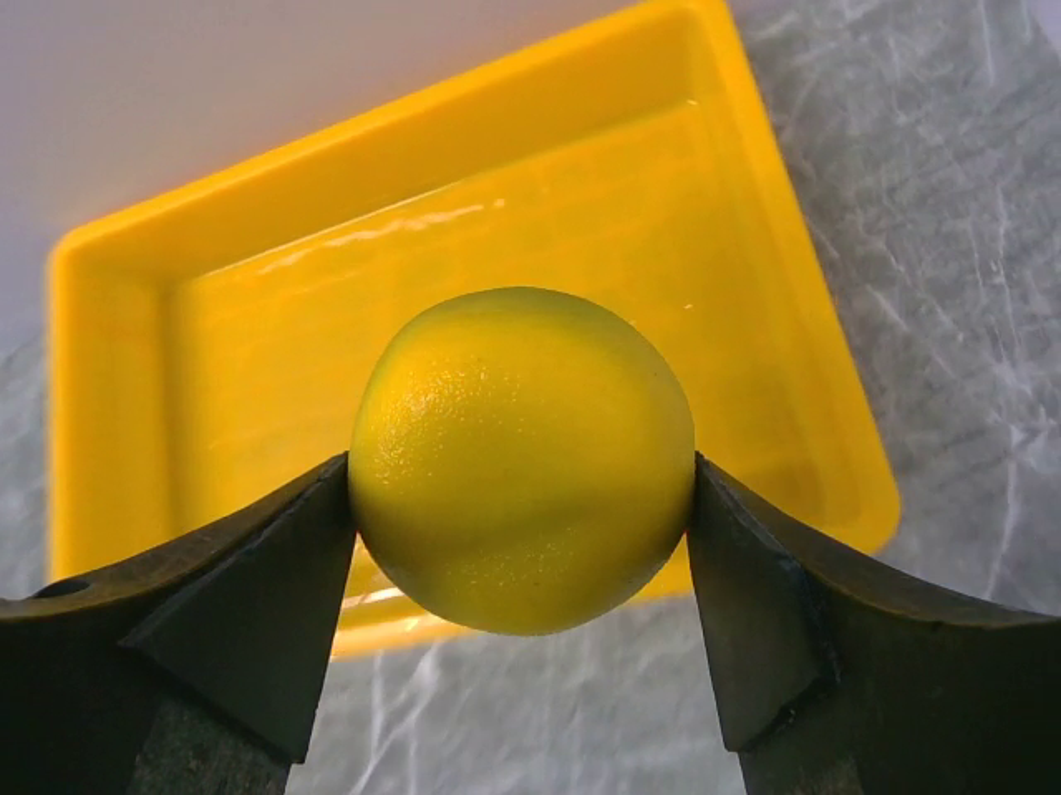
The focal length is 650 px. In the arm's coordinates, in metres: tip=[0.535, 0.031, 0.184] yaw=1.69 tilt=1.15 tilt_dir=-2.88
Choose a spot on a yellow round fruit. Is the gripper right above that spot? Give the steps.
Yellow round fruit: pixel (523, 446)
Going straight down, the gripper lands at: (520, 475)
Error right in the picture ≈ 0.010 m
Error up in the picture ≈ 0.002 m
Picture right, in the arm's axes = (cos(yaw), sin(yaw)) = (cos(1.69), sin(1.69)) = (-0.119, 0.993)
Picture up, in the arm's axes = (-sin(yaw), cos(yaw)) = (-0.993, -0.119)
Move = error right × picture right + error up × picture up = 0.010 × (-0.119, 0.993) + 0.002 × (-0.993, -0.119) = (-0.003, 0.010) m
Target = tip + move = (0.535, 0.031) + (-0.003, 0.010) = (0.532, 0.041) m
Length of the move = √((-0.003)² + 0.010²) = 0.010 m
Lined up (within 0.02 m)? 0.010 < 0.02, so yes
